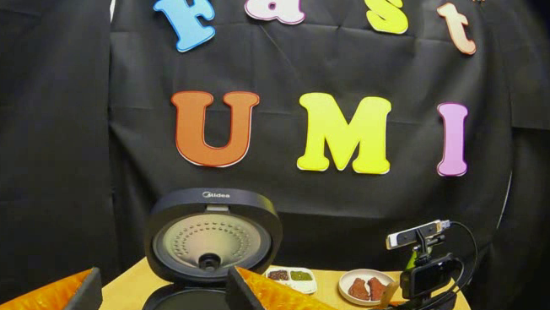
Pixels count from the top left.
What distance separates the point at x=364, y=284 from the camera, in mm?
676 mm

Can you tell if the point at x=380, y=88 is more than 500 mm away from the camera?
yep

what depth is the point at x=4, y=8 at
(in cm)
36.8 cm

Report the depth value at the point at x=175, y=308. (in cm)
39.4 cm

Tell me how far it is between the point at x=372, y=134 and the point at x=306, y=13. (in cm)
52.7 cm

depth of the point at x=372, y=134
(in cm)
90.1 cm

